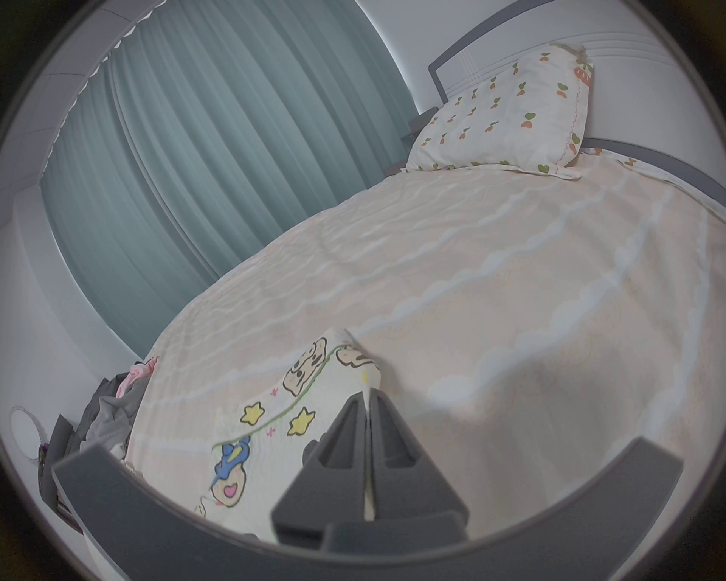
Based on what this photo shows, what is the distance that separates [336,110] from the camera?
89.0 centimetres

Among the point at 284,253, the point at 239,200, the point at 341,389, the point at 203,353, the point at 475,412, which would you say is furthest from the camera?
the point at 239,200

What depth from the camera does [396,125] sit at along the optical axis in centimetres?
101.3

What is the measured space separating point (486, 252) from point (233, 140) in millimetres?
1386

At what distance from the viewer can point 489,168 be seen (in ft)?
1.127

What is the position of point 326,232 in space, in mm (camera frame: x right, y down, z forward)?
(-92, -152, 497)

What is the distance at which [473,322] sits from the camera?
0.381ft

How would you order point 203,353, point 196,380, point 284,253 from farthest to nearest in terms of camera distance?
point 284,253
point 203,353
point 196,380

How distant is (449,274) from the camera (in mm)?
163

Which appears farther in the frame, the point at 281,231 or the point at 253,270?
the point at 281,231

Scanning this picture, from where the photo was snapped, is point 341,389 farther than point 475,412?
Yes

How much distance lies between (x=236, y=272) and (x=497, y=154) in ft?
3.262

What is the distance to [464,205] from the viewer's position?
0.253 meters

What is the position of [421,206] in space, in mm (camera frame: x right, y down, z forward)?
(107, -152, 328)

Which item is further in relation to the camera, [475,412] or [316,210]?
[316,210]

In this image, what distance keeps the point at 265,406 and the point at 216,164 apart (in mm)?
1387

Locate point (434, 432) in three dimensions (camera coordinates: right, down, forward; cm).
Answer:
(3.5, 6.8, 7.9)

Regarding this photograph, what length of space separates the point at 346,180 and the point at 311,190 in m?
0.226

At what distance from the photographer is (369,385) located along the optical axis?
9.2cm

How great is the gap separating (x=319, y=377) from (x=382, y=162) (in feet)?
4.438

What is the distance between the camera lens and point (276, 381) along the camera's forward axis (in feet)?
0.498

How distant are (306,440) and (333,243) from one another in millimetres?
347

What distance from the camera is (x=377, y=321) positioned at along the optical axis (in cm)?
15.9
